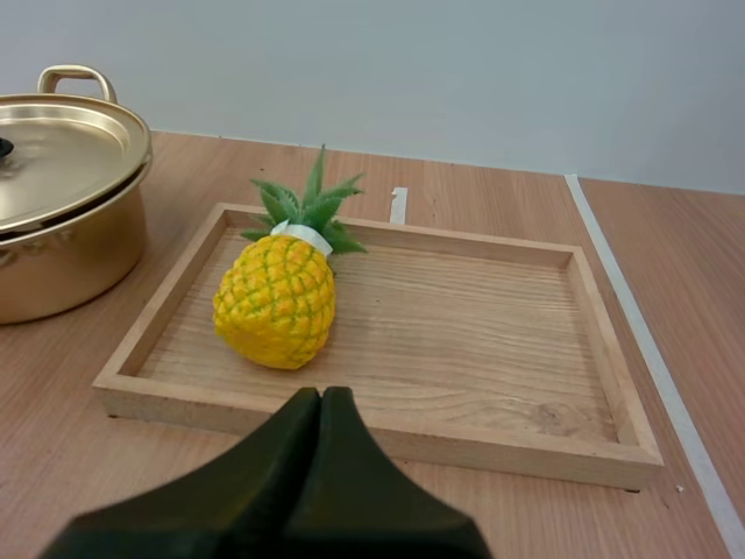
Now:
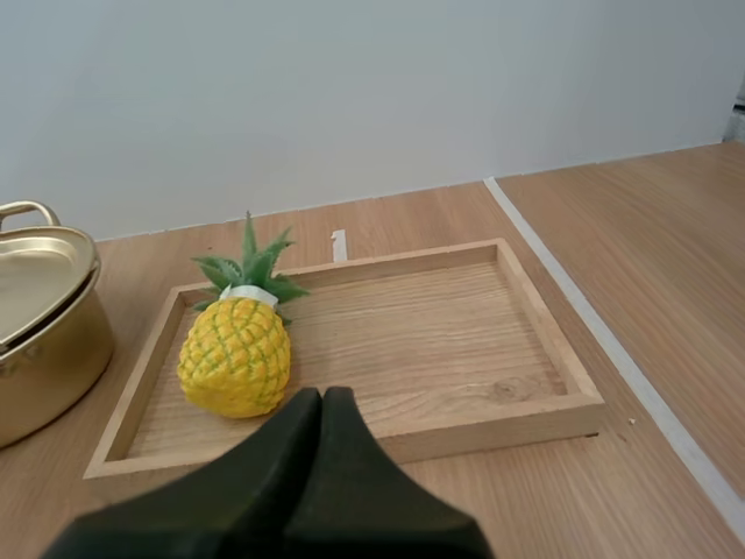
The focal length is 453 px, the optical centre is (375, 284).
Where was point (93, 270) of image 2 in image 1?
[144, 164]
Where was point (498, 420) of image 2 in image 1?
[543, 451]
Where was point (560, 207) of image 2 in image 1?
[642, 229]
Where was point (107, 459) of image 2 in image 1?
[120, 372]
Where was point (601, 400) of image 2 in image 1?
[661, 462]
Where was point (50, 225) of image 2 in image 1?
[107, 100]
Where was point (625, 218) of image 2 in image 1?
[711, 261]
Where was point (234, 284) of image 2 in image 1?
[291, 221]
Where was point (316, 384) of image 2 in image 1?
[350, 351]
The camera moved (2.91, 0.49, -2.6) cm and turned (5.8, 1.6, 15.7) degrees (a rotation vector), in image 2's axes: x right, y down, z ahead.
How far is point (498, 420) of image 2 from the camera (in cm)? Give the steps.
Match in image 1: (543, 451)
Lens distortion: small
Corrected for the turn = (543, 451) rotated by (-5.8, -1.6, -15.7) degrees = (581, 450)
Disparity in x = 581 - 498 = 83 px
Pixels from centre = 581 - 375 = 206 px
Depth = (focal length * move right - pixels from centre * move ahead) / disparity = (453 * 2.91 - 206 * (-2.6)) / 83 = (1318.23 - (-535.6)) / 83 = 1853.83 / 83 = 22.3 cm
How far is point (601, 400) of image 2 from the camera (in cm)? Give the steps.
Match in image 1: (661, 462)
Lens distortion: small
Corrected for the turn = (661, 462) rotated by (-5.8, -1.6, -15.7) degrees = (698, 427)
Disparity in x = 698 - 601 = 97 px
Pixels from centre = 698 - 375 = 323 px
Depth = (focal length * move right - pixels from centre * move ahead) / disparity = (453 * 2.91 - 323 * (-2.6)) / 97 = (1318.23 - (-839.8)) / 97 = 2158.03 / 97 = 22.2 cm
